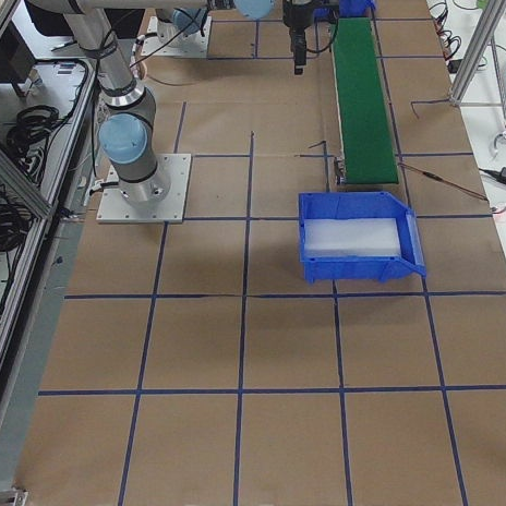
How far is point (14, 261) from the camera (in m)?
1.852
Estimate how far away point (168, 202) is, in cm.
119.6
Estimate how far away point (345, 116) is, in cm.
130.0
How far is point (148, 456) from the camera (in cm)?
88.1
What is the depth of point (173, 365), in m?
0.976
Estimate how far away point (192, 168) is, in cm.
126.5
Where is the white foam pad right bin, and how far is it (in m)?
(322, 237), 1.113 m
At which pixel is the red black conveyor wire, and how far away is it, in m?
(429, 175), 1.256 m
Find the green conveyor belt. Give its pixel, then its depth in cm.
(368, 153), 121.1 cm
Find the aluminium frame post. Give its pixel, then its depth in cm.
(494, 13), 112.4 cm
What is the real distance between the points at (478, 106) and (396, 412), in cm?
116.6
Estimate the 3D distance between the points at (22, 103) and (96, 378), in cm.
208.8
